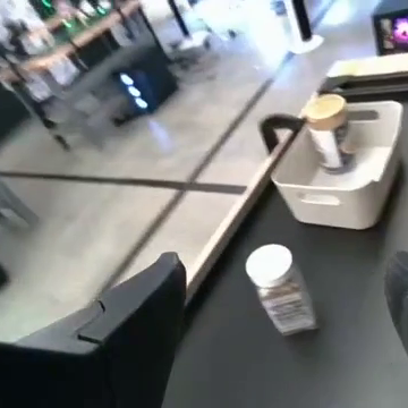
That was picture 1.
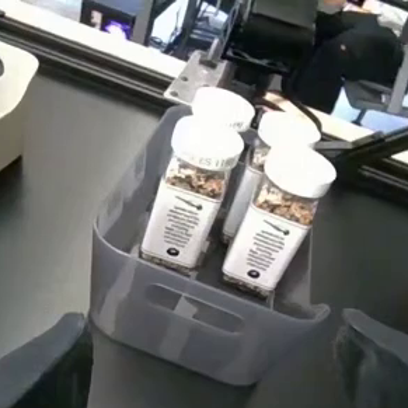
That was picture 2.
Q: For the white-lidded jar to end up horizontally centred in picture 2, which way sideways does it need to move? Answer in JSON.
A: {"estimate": "left"}
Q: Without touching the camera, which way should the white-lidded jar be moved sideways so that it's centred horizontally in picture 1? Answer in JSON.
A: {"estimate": "left"}
